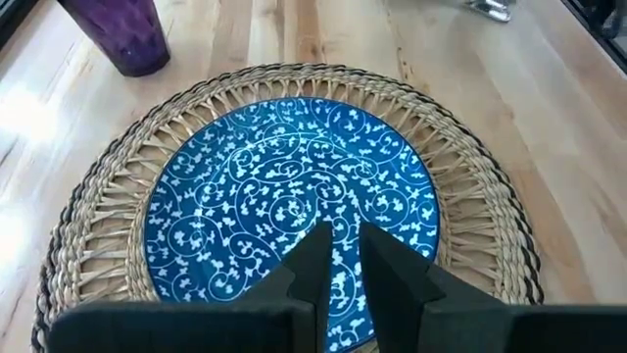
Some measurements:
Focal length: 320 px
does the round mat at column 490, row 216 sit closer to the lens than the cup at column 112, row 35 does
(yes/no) yes
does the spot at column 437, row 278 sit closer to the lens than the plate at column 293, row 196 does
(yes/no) yes
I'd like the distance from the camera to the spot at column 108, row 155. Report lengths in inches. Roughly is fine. It's roughly 12 inches from the lens.
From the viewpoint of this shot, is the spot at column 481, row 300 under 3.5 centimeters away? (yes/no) no
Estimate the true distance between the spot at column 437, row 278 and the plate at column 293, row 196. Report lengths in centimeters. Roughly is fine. ~19 centimeters
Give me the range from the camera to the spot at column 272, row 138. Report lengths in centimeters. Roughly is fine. Maybe 29 centimeters.
